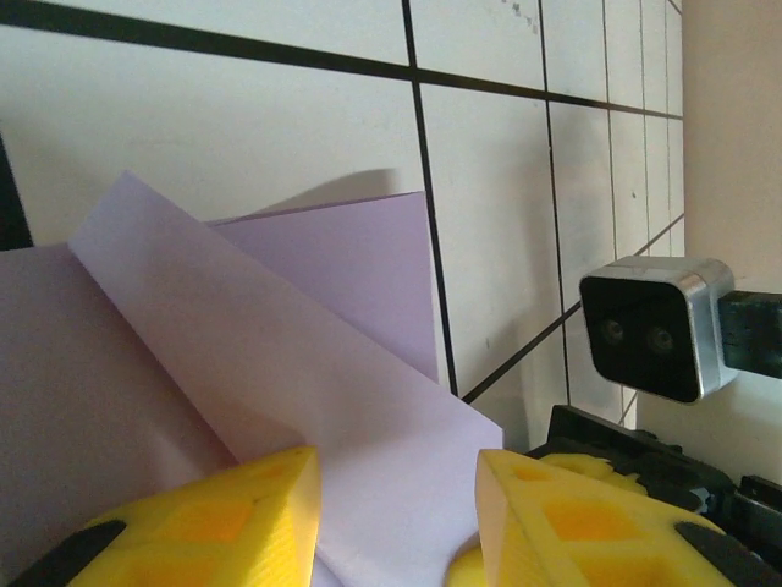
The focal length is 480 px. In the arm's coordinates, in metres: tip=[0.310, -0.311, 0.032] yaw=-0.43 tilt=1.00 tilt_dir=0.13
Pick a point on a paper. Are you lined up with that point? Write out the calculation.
Paper: at (273, 369)
Where the gripper would land if it went straight down: (354, 461)
Gap right in the picture: about -0.017 m
Gap up in the picture: about 0.021 m
Picture right, in the arm's axes = (cos(yaw), sin(yaw)) = (cos(-0.43), sin(-0.43)) = (0.909, -0.417)
Picture up, in the arm's axes = (-sin(yaw), cos(yaw)) = (0.417, 0.909)
Move = gap right * picture right + gap up * picture up = -0.017 * (0.909, -0.417) + 0.021 * (0.417, 0.909) = (-0.007, 0.026) m
Target = tip + move = (0.310, -0.311) + (-0.007, 0.026) = (0.303, -0.285) m
Distance to move = sqrt((-0.007)^2 + 0.026^2) = 0.027 m
Lined up (within 0.02 m)? 0.027 >= 0.02, so no
